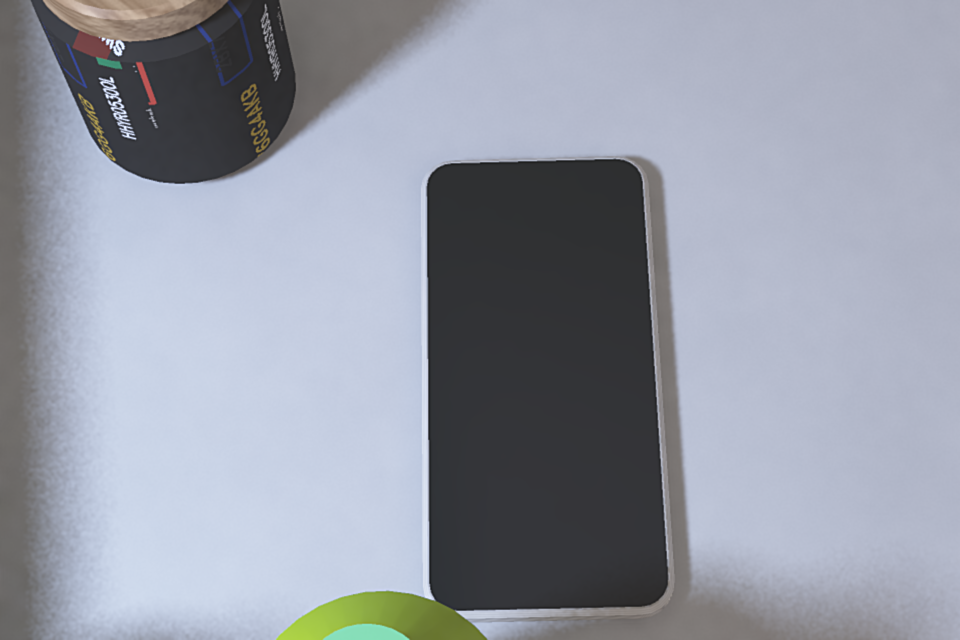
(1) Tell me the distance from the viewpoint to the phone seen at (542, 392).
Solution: 0.550 meters.
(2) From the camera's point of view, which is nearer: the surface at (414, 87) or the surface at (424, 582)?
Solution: The surface at (424, 582).
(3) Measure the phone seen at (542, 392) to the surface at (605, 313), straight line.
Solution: 0.035 meters.
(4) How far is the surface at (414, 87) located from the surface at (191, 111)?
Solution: 0.093 meters.
